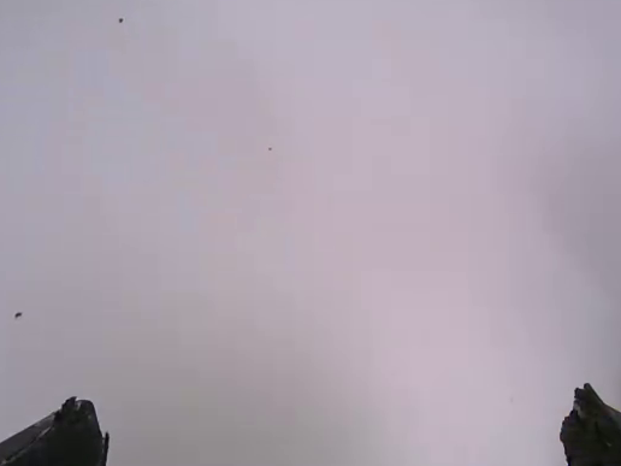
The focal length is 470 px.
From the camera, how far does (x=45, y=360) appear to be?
22.4 cm

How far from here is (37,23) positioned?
278 millimetres

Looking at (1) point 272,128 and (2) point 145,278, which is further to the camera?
(1) point 272,128

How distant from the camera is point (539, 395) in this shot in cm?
22.2

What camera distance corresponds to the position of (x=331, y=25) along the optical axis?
280 millimetres

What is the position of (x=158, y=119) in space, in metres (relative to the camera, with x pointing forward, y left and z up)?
(0.261, 0.083, 0.061)

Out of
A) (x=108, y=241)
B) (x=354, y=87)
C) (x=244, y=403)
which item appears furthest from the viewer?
(x=354, y=87)

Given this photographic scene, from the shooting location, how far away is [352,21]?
0.922 ft

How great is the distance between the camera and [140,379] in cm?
22.2

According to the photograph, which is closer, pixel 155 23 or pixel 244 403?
pixel 244 403

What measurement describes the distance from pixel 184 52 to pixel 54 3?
84 mm

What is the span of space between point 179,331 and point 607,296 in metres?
0.218

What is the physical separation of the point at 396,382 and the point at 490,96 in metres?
0.168

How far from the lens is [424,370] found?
22.5cm

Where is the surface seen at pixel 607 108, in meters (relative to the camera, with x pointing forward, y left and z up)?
(0.267, -0.171, 0.071)

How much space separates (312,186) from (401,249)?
58 mm

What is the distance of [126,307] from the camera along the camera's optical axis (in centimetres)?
23.2

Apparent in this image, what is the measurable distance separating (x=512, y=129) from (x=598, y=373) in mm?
137

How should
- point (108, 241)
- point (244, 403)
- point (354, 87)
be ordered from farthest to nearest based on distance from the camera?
point (354, 87) > point (108, 241) > point (244, 403)

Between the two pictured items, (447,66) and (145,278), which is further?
(447,66)

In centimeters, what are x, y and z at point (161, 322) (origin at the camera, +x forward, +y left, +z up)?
(23.0, 7.3, -4.4)

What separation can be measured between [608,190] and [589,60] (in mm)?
82

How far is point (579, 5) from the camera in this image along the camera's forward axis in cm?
28.7
